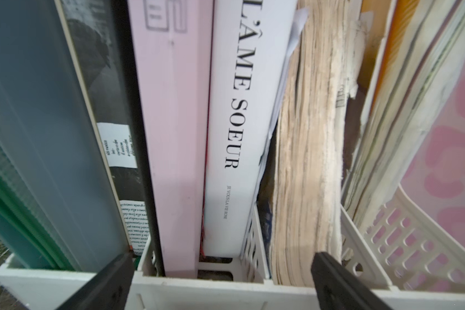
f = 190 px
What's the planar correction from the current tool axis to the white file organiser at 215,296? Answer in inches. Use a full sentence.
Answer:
To line the gripper up with the white file organiser at 215,296 in its own frame, it should move 0.1 inches left and 1.4 inches down.
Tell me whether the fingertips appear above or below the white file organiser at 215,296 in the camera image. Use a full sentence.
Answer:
In the camera image, the fingertips are above the white file organiser at 215,296.
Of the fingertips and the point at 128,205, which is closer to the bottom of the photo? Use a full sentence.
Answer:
The fingertips are nearer the bottom of the photo than the point at 128,205.
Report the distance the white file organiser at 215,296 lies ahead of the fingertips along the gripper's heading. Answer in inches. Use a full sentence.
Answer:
Along the tool axis, the white file organiser at 215,296 sits beyond the tool tip by 0.2 inches.
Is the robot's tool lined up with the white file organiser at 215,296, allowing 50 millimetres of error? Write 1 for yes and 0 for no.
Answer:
1
